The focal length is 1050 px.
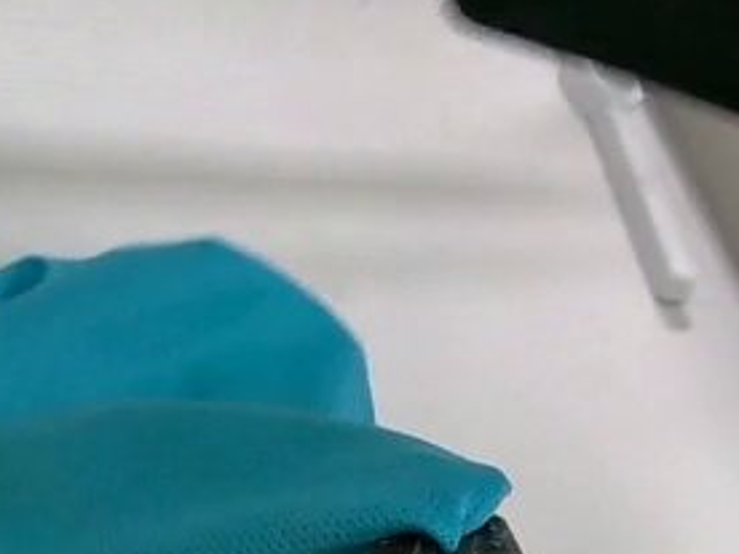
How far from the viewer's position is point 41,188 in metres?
0.46

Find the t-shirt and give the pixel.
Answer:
(81, 469)

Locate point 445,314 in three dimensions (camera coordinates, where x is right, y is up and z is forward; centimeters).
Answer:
(4.1, -2.1, 56.1)

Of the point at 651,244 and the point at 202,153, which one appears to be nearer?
the point at 202,153

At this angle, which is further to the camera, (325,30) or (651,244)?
(651,244)

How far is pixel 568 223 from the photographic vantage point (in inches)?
26.60

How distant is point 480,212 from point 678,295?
0.535 ft

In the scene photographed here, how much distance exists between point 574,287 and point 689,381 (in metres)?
0.10

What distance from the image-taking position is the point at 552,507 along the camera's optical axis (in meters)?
0.53

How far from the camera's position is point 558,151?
712 millimetres

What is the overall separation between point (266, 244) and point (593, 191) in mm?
287

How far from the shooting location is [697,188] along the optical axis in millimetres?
856

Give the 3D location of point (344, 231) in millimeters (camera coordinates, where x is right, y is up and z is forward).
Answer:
(-12, 22, 550)

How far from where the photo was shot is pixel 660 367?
0.65 metres

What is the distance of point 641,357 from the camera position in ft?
2.12

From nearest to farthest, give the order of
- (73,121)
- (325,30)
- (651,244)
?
(73,121)
(325,30)
(651,244)

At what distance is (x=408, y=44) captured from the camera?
26.43 inches

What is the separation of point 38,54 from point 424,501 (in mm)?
414
